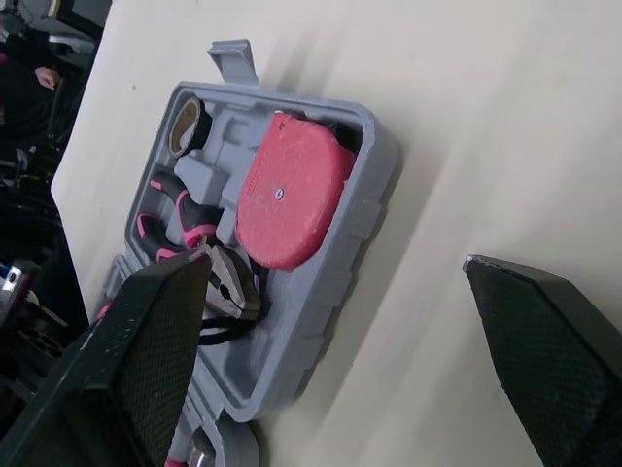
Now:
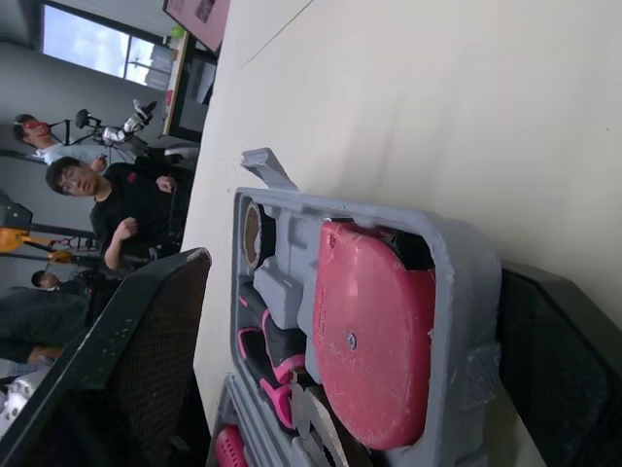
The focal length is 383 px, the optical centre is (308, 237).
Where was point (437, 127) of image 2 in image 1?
[337, 43]
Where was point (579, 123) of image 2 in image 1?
[433, 51]
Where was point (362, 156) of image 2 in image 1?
[270, 62]
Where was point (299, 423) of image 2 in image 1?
hidden
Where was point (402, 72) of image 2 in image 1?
out of view
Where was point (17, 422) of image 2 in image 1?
on the gripper
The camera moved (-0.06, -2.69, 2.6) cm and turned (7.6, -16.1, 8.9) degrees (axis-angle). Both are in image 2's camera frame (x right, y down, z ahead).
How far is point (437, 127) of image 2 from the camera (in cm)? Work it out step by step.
Same point in image 1: (337, 43)
Lens distortion: small
With the camera's turn undone = (337, 43) rotated by (-7.6, 16.1, -8.9) degrees = (418, 85)
Disparity in y = 85 − 127 = -42 px
Pixels from centre = 85 − 237 = -152 px
Depth = (focal length × move down − pixels from centre × move ahead) / disparity = (383 × (-2.69) − (-152) × 2.6) / (-42) = (-1030.27 − (-395.2)) / (-42) = -635.07 / (-42) = 15.1 cm
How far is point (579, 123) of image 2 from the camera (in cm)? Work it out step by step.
Same point in image 1: (433, 51)
Lens distortion: too large to triangulate
Depth by eye ≈ 9.8 cm
